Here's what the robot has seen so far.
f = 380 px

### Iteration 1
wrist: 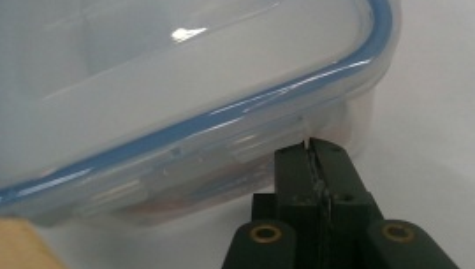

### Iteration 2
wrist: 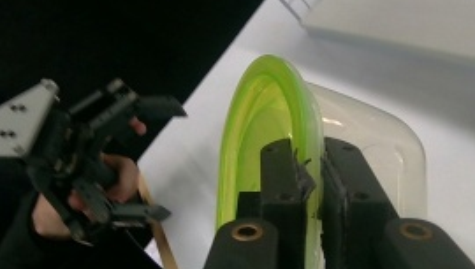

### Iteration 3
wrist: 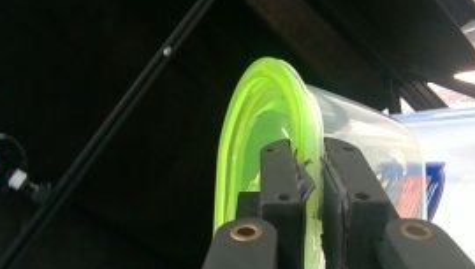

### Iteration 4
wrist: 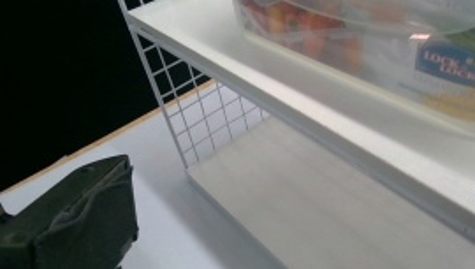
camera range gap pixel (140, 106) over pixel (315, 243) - 98.1 cm
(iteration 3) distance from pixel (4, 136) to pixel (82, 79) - 24.2 cm
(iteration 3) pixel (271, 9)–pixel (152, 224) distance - 80.6 cm
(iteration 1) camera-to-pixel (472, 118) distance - 13.9 cm
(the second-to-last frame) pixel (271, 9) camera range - 131.2 cm
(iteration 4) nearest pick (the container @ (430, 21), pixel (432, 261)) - the container @ (430, 21)
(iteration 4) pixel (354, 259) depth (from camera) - 31.8 cm
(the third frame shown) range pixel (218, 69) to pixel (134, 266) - 67.1 cm
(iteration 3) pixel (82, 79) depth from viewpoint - 112.6 cm
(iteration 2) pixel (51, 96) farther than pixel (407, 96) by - 5.8 cm
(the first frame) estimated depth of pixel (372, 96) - 15.3 cm
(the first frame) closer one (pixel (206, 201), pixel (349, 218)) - pixel (349, 218)
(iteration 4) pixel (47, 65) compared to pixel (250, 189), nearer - pixel (250, 189)
